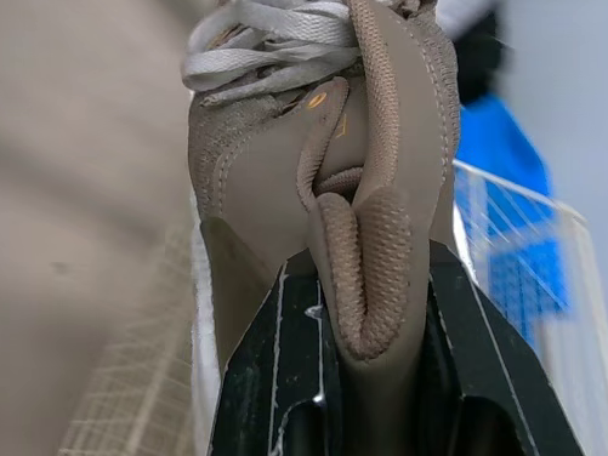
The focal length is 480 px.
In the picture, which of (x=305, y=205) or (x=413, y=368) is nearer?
(x=413, y=368)

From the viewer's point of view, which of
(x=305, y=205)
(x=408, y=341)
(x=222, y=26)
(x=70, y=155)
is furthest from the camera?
(x=70, y=155)

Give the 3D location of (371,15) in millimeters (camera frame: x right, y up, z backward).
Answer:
(14, 43, -93)

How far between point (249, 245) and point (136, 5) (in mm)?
383

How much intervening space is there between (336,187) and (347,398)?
4.3 cm

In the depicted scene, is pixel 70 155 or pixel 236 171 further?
pixel 70 155

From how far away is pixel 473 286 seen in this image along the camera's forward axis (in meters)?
0.068

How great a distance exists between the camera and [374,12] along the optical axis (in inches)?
3.69

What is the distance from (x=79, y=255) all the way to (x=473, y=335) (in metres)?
0.292

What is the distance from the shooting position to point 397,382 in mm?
63

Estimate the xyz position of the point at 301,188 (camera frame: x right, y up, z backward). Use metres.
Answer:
(-0.001, 0.008, -0.094)

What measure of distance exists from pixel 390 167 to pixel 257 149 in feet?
0.133

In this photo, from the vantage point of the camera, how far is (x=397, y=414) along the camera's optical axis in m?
0.066

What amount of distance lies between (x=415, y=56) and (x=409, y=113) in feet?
0.057

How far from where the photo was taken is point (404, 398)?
2.56 inches

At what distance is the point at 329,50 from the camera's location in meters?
0.112

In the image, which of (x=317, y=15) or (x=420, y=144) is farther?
(x=317, y=15)

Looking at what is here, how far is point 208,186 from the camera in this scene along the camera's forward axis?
114 millimetres

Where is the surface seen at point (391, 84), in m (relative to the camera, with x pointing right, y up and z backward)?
(0.016, 0.026, -0.085)

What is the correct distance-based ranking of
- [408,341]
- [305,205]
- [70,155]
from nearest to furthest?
[408,341]
[305,205]
[70,155]

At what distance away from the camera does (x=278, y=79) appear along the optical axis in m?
0.116

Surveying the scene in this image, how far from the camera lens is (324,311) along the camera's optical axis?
64 mm

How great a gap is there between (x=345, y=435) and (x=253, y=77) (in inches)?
3.53
